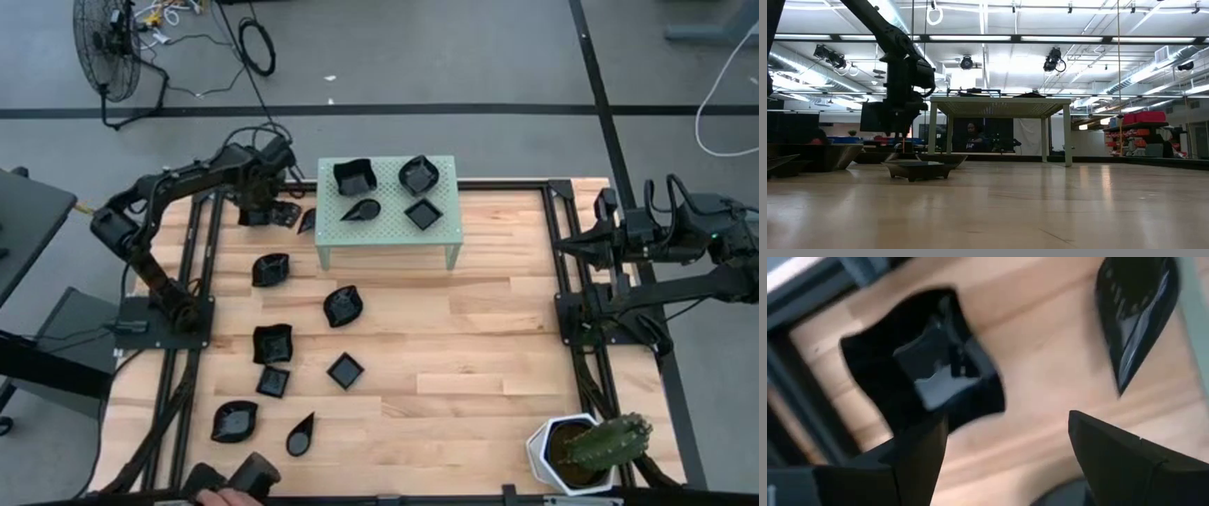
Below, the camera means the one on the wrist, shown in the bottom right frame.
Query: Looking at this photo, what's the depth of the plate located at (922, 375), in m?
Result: 0.167 m
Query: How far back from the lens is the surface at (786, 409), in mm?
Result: 188 mm
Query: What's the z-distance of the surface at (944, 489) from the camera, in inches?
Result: 7.7 in
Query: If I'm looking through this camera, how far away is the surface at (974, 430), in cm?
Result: 18.1 cm
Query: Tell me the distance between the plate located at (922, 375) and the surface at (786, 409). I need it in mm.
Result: 128 mm
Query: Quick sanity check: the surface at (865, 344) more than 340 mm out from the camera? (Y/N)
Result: N
